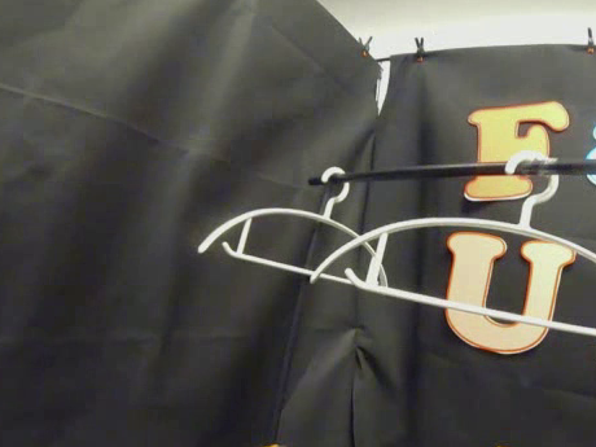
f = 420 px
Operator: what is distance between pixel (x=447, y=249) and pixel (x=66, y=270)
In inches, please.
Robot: It comes to 34.9 in.
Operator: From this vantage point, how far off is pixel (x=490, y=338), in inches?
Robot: Depth: 33.5 in.
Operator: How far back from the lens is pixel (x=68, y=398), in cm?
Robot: Close to 55.2 cm.
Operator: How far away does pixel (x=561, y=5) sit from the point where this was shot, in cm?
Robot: Its depth is about 156.6 cm.
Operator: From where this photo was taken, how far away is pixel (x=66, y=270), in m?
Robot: Pixel (x=66, y=270) sits about 0.589 m away.
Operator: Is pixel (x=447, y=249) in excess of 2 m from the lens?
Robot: nope
